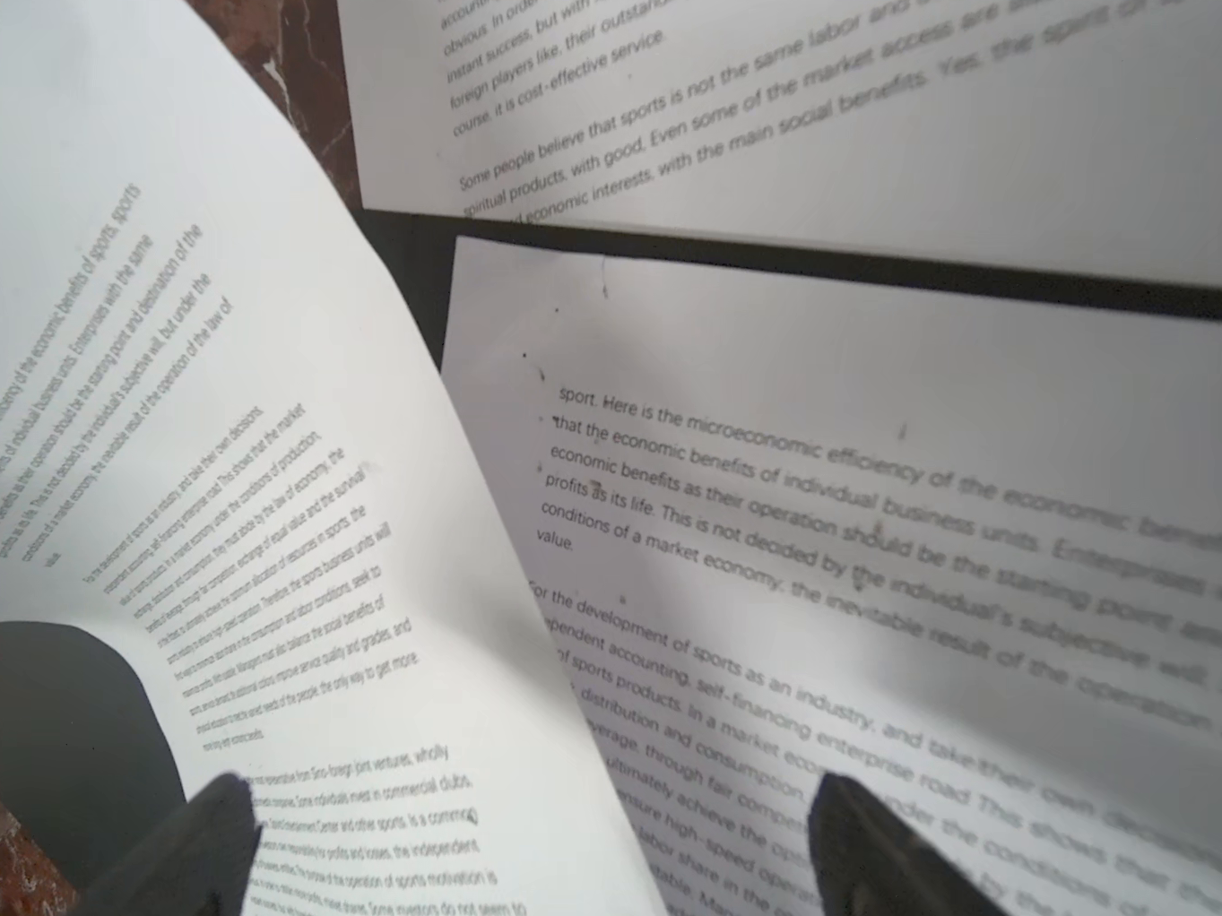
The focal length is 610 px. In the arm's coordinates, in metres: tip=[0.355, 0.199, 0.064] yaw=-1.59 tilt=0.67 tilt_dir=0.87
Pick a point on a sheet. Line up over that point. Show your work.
Sheet: pixel (992, 555)
Where the gripper would land: (633, 681)
Offset right in the image ≈ 0.063 m
Offset up in the image ≈ 0.033 m
Image right, in the arm's axes = (cos(yaw), sin(yaw)) = (cos(-1.59), sin(-1.59)) = (-0.019, -1.000)
Image up, in the arm's axes = (-sin(yaw), cos(yaw)) = (1.000, -0.019)
Move = offset right × image right + offset up × image up = 0.063 × (-0.019, -1.000) + 0.033 × (1.000, -0.019) = (0.032, -0.064) m
Goal = tip + move = (0.355, 0.199) + (0.032, -0.064) = (0.387, 0.135) m
Length of the move = √(0.032² + (-0.064)²) = 0.072 m
Lined up to begin with (within 0.02 m)? 0.072 ≥ 0.02, so no
